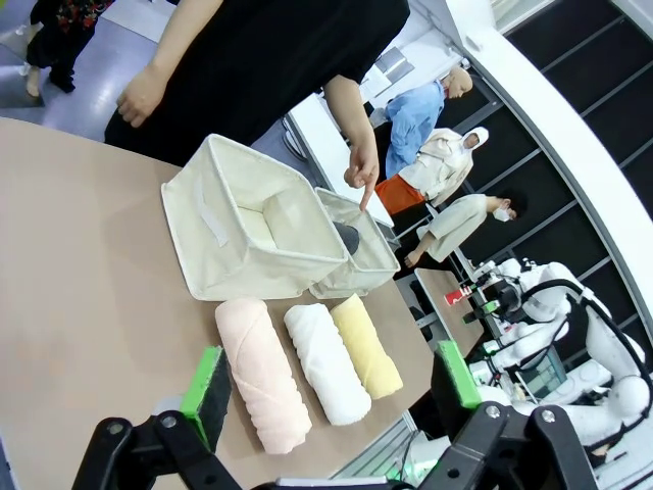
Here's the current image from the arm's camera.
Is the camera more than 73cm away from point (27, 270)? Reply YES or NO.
NO
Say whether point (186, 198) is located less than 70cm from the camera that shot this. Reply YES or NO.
YES
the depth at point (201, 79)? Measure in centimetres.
Depth: 61.6cm.
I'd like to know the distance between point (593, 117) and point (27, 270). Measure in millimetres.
About 4612mm apart.
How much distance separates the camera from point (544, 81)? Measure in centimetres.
That's 339.6cm.
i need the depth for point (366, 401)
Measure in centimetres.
56.4cm.
